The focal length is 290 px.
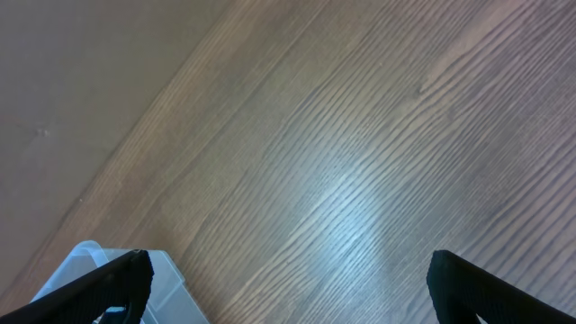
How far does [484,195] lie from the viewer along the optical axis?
342 millimetres

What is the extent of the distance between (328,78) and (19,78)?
44.3cm

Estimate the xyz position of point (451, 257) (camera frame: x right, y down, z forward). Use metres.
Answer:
(0.048, 0.028, 0.084)

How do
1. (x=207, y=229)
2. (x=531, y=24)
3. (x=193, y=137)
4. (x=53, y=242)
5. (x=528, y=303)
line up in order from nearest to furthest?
(x=528, y=303), (x=531, y=24), (x=207, y=229), (x=193, y=137), (x=53, y=242)

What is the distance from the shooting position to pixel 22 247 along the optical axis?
0.577m

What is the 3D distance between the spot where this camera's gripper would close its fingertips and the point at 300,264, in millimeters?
330

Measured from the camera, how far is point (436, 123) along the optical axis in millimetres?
376

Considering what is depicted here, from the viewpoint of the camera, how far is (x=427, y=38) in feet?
1.313

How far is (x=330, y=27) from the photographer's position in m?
0.458

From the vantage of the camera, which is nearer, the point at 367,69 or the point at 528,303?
the point at 528,303

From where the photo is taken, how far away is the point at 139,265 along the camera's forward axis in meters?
0.092

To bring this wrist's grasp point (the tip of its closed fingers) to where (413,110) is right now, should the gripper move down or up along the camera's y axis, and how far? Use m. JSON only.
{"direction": "up", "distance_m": 0.102}

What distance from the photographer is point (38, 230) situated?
57.6cm

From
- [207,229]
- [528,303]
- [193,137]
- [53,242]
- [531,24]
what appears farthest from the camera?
[53,242]

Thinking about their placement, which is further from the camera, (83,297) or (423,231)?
(423,231)

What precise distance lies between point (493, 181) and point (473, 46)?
0.177m

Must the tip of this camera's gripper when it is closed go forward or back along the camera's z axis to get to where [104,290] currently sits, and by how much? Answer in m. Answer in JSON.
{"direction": "back", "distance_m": 0.020}

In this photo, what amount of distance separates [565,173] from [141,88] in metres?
0.635

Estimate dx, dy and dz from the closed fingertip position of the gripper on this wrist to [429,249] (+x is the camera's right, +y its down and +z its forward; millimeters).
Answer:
(175, 73, 257)

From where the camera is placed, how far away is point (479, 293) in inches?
2.79

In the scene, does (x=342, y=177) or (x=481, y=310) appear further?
(x=342, y=177)

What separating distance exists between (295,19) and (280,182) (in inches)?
10.75

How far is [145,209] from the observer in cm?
52.5

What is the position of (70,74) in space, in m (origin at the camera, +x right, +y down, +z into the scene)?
(-0.333, -0.134, 0.448)

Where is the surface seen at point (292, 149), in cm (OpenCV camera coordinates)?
(1.1, -1.7, 44.2)

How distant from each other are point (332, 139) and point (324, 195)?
0.270 feet

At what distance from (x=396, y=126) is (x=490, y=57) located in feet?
0.466
